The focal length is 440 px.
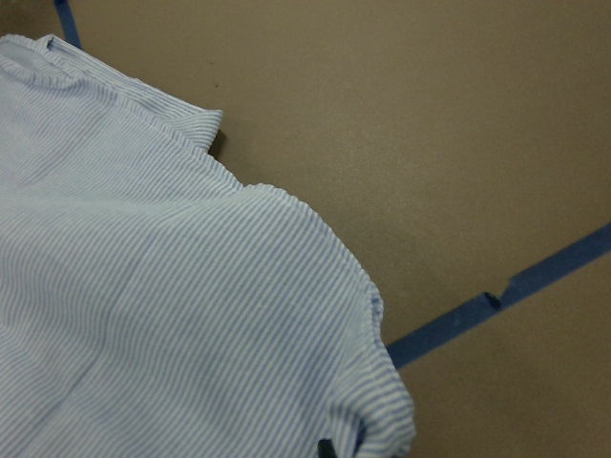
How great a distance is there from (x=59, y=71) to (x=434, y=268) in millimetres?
253

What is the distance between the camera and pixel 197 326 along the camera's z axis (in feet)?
0.530

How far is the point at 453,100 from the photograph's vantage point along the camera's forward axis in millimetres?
229

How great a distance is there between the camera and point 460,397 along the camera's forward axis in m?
0.161

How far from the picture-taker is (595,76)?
22.2 centimetres

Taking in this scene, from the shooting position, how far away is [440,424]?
0.522ft

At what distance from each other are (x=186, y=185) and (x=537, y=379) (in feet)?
0.548

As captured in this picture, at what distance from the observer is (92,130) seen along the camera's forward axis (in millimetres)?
239

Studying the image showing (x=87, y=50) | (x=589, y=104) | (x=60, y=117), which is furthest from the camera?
(x=87, y=50)

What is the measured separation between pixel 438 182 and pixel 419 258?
4.1 cm

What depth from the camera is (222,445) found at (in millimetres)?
158

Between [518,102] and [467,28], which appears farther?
[467,28]

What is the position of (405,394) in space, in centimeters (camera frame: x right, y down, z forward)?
(3.2, 5.5, 14.5)

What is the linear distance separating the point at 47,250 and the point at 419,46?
21.7 cm

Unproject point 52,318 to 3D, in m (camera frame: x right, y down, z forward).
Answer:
(-0.107, 0.038, 0.185)

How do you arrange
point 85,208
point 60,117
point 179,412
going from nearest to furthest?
point 179,412 → point 85,208 → point 60,117

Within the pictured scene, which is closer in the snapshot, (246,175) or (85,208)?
(85,208)

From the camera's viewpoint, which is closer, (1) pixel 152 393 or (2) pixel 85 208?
(1) pixel 152 393

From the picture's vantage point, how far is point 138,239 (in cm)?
17.0

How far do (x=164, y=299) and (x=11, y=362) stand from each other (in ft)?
0.267

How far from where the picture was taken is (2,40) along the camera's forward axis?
29.6cm

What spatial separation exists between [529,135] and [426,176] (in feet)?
0.175

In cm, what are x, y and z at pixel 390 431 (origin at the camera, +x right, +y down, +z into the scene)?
(2.7, 6.5, 14.0)
